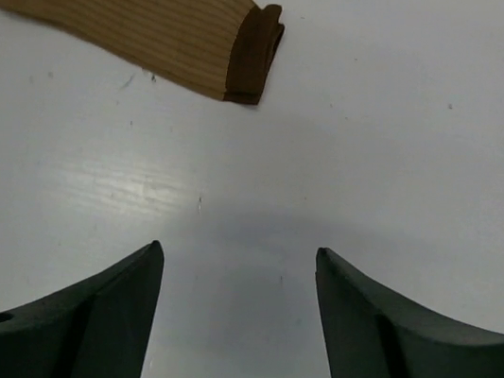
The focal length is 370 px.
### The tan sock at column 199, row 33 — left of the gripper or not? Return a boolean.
true

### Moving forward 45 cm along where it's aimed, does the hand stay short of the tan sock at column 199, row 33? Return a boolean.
false

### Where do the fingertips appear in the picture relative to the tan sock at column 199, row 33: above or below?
below

